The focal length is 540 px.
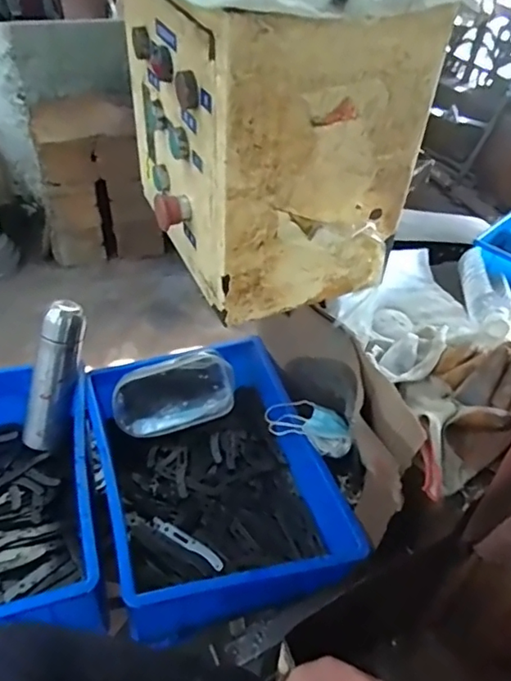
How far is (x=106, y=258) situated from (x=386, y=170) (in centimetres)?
190.2

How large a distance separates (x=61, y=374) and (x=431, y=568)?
1.900ft

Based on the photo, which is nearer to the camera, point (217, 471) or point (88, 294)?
point (217, 471)

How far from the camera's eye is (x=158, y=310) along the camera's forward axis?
2.168 metres

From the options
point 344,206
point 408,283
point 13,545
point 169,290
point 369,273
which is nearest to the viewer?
point 344,206

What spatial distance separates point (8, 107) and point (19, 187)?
1.107 feet

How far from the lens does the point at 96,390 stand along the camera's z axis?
0.866m

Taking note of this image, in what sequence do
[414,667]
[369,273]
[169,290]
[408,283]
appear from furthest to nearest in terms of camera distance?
[169,290], [408,283], [414,667], [369,273]

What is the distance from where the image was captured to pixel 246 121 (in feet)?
1.356

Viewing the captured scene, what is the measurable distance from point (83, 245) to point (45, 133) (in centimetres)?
46.6

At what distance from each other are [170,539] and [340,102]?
0.599 m

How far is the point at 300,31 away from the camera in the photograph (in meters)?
0.386

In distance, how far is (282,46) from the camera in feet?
1.272

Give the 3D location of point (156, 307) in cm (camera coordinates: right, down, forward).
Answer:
(-39.7, -13.4, 216.8)

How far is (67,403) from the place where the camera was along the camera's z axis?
84.9 centimetres

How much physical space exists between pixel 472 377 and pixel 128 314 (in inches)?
61.58

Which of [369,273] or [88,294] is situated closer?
[369,273]

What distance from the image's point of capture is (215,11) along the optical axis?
0.364m

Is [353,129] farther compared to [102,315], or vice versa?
[102,315]

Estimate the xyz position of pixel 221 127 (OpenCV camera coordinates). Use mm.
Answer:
(-27, -167, 422)

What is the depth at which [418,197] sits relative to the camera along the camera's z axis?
8.628 feet

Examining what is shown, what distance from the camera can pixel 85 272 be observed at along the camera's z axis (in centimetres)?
225.3

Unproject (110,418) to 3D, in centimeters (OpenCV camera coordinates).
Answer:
(-23.7, 12.8, 88.4)
